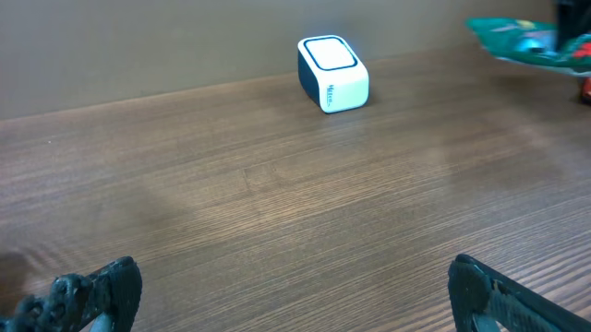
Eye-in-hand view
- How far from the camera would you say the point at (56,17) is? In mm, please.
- 443 millimeters
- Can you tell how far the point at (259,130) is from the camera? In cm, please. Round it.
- 45 centimeters
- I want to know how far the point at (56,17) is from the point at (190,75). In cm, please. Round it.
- 20 centimeters
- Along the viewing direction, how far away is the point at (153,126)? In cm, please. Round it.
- 46 centimeters
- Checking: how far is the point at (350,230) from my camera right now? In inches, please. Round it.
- 12 inches
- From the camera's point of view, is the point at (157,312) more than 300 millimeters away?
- no
